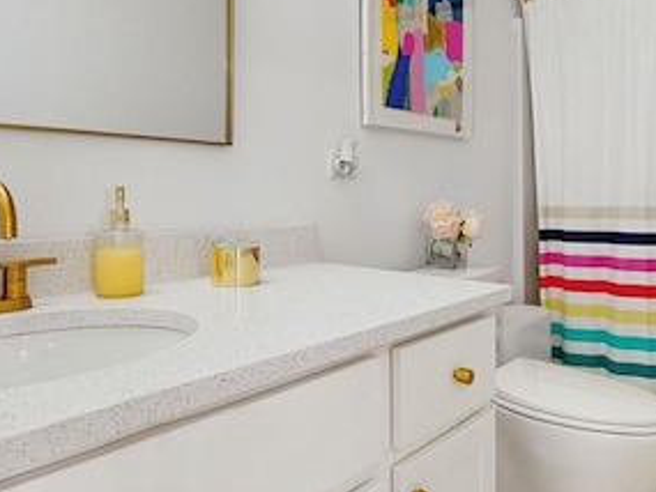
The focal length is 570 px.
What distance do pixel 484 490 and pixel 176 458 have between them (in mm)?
686

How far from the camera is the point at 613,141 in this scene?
2079 mm

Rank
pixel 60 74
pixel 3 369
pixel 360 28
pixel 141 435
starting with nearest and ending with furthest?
pixel 141 435
pixel 3 369
pixel 60 74
pixel 360 28

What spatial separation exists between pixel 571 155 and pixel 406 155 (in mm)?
843

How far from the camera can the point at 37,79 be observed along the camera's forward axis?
3.29ft

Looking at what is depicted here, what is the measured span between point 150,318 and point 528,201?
192cm

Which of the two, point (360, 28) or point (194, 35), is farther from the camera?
point (360, 28)

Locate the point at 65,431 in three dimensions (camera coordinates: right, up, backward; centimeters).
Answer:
(-21, -15, -49)

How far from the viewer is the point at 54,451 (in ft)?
1.61

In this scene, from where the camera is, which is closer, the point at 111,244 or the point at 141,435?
the point at 141,435

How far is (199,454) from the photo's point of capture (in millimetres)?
597

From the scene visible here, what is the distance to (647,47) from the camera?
1.96 meters

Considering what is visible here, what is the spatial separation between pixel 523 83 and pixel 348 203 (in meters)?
1.25

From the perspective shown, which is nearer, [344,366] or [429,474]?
[344,366]

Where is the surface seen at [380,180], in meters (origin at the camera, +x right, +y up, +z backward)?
(0.17, 0.20, -1.69)

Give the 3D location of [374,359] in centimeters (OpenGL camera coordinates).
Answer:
(7, -15, -80)

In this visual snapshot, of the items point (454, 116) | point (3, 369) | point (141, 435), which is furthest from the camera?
point (454, 116)

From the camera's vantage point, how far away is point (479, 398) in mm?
1023

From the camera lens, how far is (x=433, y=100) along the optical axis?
1.84 meters

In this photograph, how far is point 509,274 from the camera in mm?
2353

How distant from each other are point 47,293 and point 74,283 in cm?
5

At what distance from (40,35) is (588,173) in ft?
6.29

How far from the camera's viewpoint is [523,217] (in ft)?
7.87
